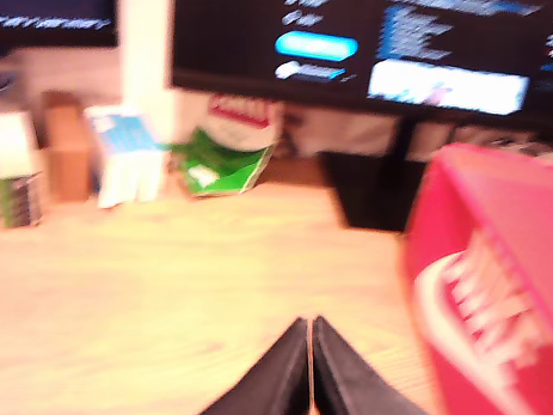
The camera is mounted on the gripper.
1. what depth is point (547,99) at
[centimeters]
about 53.2 centimeters
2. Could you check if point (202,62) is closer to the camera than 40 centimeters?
no
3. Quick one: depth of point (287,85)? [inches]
about 19.9 inches
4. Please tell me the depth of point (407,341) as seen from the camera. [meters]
about 0.408 meters
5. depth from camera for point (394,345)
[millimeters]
about 401 millimeters
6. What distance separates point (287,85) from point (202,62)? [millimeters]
about 79 millimeters
